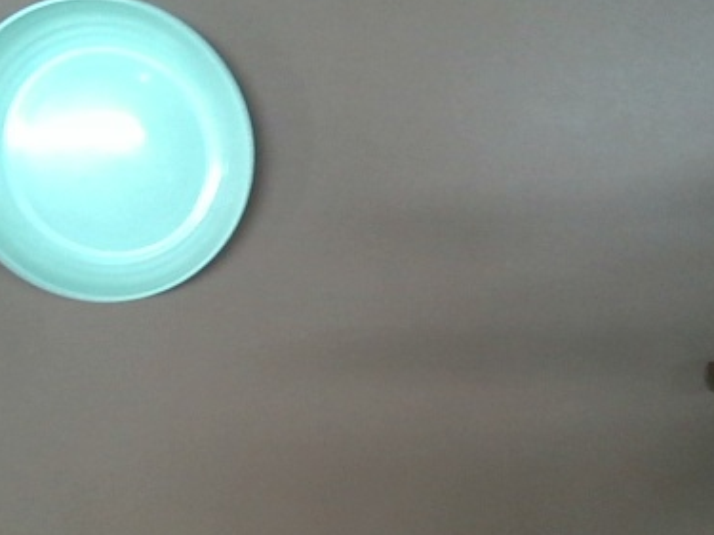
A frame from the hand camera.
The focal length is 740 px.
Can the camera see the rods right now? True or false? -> False.
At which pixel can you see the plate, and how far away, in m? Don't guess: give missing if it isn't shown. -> column 99, row 149, 0.509 m
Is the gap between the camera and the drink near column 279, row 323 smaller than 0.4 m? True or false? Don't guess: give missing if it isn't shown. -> missing
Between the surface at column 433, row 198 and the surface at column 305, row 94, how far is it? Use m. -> 0.119 m.
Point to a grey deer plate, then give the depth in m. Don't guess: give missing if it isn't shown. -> missing
